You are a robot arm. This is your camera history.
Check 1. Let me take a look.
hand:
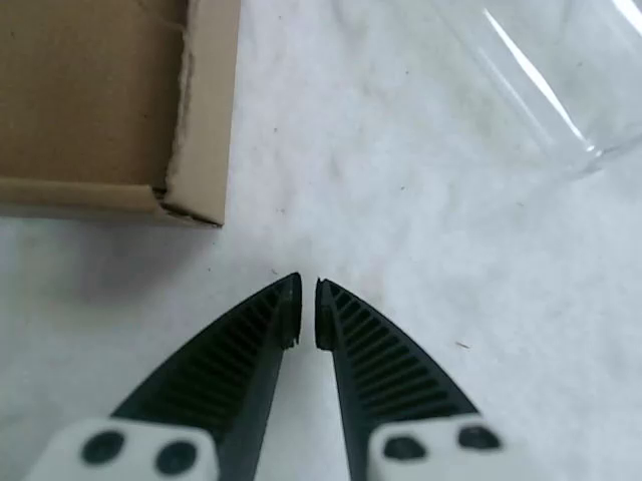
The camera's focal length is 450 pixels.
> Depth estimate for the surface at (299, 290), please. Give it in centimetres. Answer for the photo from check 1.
Approximately 13.8 cm.
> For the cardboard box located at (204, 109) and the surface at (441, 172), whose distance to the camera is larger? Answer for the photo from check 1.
The surface at (441, 172).
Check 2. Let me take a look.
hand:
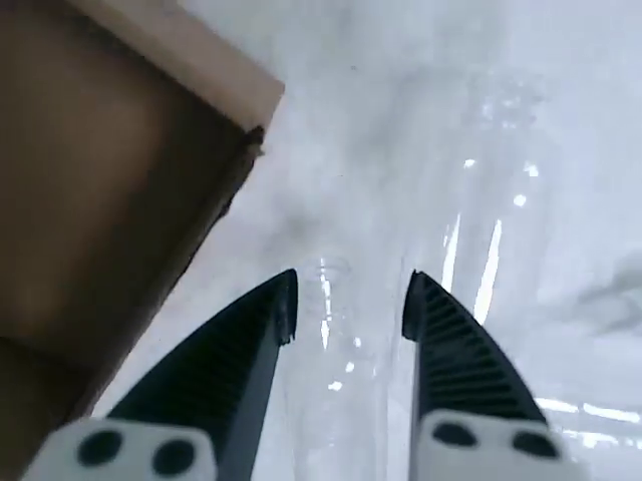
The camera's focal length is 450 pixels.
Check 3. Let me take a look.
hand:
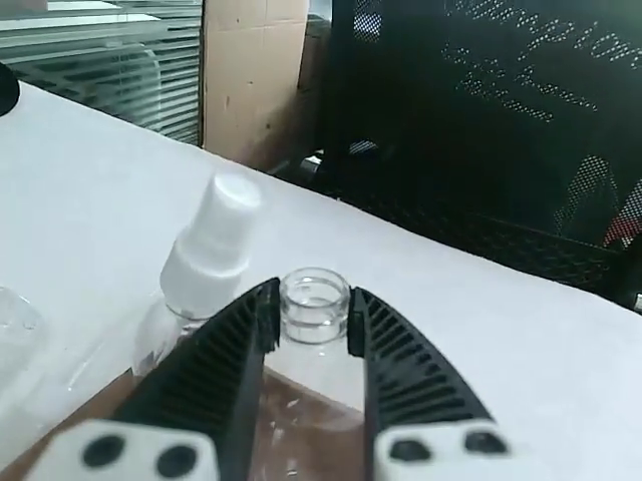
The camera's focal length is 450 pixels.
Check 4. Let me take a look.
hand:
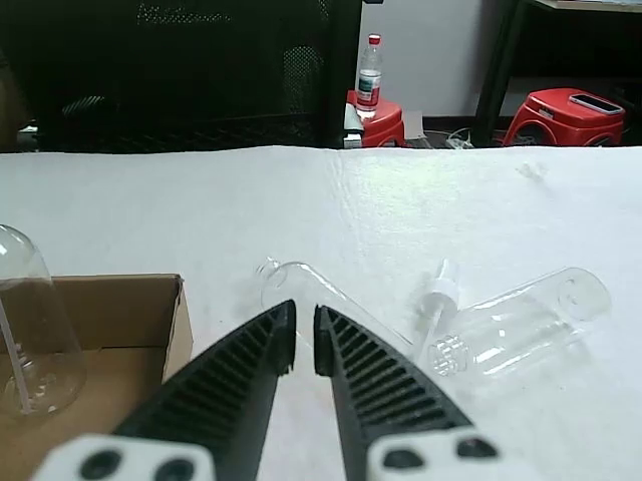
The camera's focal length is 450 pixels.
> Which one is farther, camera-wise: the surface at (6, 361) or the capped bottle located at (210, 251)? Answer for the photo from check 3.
The surface at (6, 361).
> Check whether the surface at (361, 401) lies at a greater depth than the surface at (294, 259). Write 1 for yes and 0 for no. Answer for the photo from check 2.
1
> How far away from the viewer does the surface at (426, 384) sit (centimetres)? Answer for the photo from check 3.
Approximately 9.3 cm.
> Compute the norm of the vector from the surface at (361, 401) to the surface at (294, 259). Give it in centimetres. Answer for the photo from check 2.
Approximately 7.6 cm.
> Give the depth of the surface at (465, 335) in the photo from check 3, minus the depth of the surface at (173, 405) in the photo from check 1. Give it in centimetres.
24.7 cm.
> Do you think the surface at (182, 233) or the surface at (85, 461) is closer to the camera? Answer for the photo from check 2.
The surface at (85, 461).
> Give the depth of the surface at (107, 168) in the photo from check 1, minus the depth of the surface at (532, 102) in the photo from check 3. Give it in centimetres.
-37.5 cm.
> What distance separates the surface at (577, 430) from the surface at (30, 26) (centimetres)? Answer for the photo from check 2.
Approximately 26.1 cm.
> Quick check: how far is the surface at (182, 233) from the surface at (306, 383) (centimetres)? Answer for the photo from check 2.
Approximately 8.5 cm.
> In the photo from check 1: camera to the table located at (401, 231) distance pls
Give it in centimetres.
Approximately 15.5 cm.
